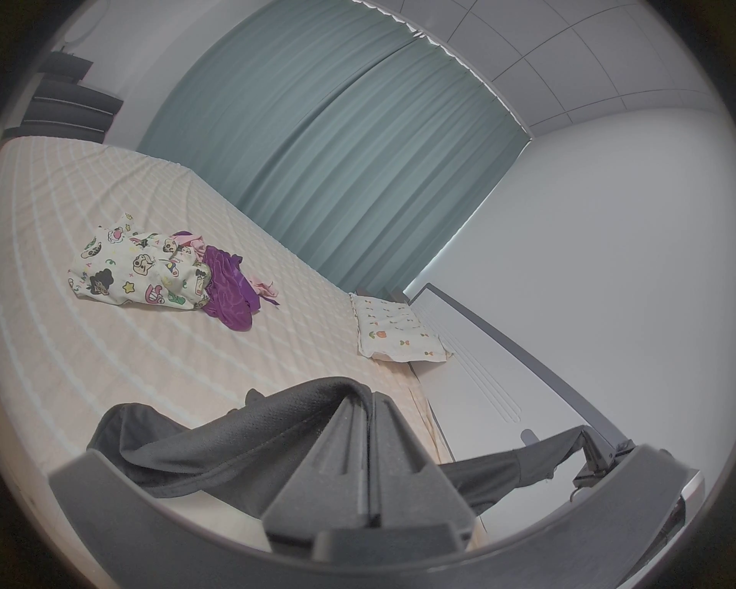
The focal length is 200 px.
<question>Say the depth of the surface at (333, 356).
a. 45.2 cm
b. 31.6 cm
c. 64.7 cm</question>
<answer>c</answer>
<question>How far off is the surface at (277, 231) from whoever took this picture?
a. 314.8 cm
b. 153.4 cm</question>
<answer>b</answer>
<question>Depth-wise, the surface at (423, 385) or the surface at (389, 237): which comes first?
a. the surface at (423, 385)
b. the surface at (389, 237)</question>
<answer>a</answer>
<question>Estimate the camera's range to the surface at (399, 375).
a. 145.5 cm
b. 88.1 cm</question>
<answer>b</answer>
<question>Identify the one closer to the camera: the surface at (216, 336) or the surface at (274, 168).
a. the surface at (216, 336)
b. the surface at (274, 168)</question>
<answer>a</answer>
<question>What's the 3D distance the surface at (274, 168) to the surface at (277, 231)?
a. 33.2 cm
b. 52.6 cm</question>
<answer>b</answer>
